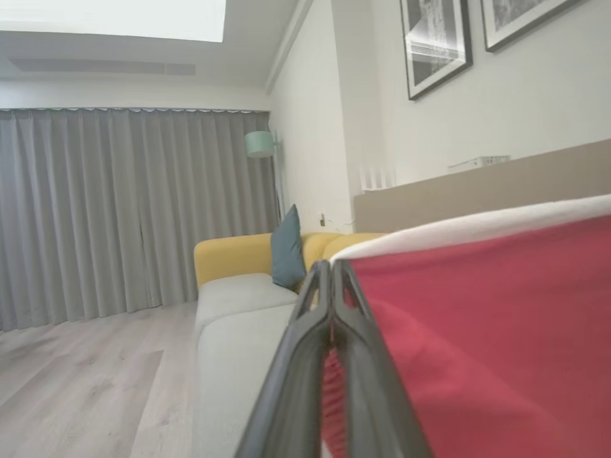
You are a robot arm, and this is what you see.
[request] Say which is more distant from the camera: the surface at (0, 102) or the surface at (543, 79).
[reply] surface at (0, 102)
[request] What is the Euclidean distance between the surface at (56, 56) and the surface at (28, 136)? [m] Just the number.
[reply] 0.8
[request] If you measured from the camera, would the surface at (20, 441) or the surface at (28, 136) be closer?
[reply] surface at (20, 441)
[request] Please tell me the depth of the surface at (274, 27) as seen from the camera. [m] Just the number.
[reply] 2.7
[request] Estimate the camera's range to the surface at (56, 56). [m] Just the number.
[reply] 2.9
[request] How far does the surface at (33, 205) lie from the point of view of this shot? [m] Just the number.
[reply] 3.1
